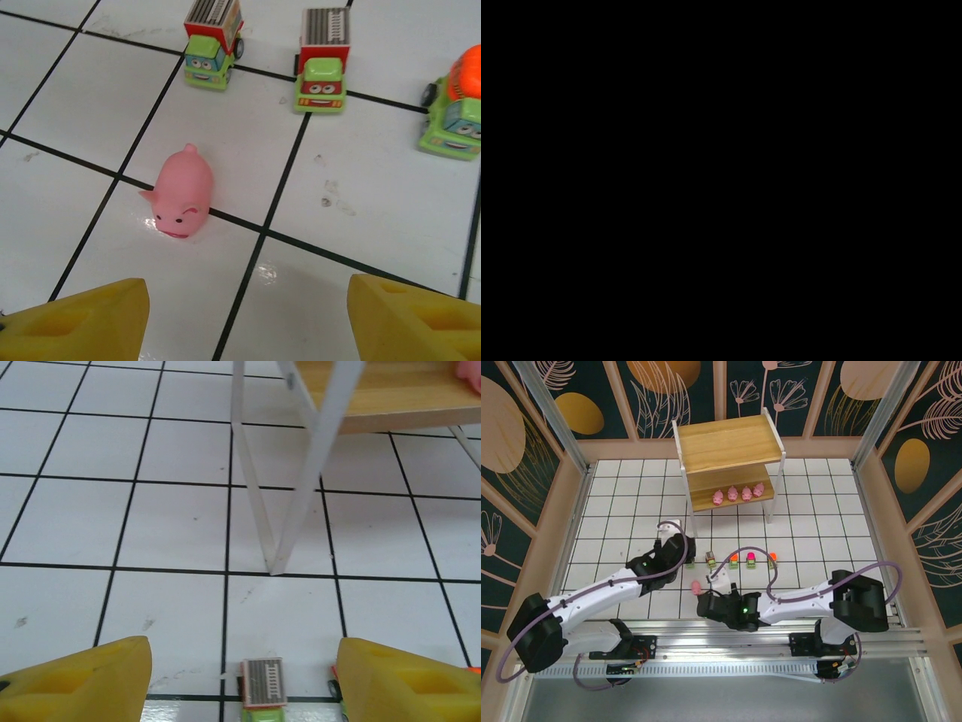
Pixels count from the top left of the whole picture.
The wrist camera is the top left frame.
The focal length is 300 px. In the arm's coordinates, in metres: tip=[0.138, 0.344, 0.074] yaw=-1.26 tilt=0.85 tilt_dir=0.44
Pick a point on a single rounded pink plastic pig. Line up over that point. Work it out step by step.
Single rounded pink plastic pig: pixel (182, 194)
Going straight down, the gripper lands at: (266, 296)
Offset right in the picture ~ -0.038 m
Offset up in the picture ~ 0.050 m
Picture right, in the arm's axes = (cos(yaw), sin(yaw)) = (cos(-1.26), sin(-1.26)) = (0.306, -0.952)
Picture up, in the arm's axes = (-sin(yaw), cos(yaw)) = (0.952, 0.306)
Move = offset right * picture right + offset up * picture up = -0.038 * (0.306, -0.952) + 0.050 * (0.952, 0.306) = (0.036, 0.051) m
Goal = tip + move = (0.138, 0.344) + (0.036, 0.051) = (0.174, 0.395) m
Distance to move = sqrt(0.036**2 + 0.051**2) = 0.062 m
Lined up before moving (within 0.02 m)? 0.062 >= 0.02, so no
